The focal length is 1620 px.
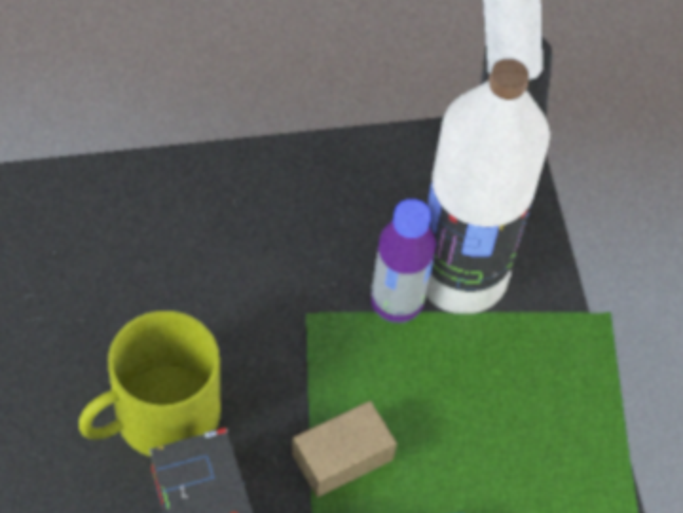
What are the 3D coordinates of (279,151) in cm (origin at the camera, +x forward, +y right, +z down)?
(158.5, -6.0, -10.3)

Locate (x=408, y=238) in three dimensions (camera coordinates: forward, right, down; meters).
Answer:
(1.386, 0.058, -0.015)

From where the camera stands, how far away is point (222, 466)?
52.60 inches

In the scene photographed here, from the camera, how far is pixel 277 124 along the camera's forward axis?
2.386m

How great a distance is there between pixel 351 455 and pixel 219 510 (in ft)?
0.436

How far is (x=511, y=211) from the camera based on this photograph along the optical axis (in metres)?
1.360

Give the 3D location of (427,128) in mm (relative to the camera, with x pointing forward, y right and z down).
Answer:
(1609, 86, -127)

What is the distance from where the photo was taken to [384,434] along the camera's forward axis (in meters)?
1.395

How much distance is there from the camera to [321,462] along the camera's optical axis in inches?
54.27

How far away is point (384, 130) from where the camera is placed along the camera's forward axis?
1.605m

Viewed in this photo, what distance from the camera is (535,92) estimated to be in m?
1.471

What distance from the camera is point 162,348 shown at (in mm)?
1424

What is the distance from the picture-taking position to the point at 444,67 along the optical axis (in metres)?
2.458
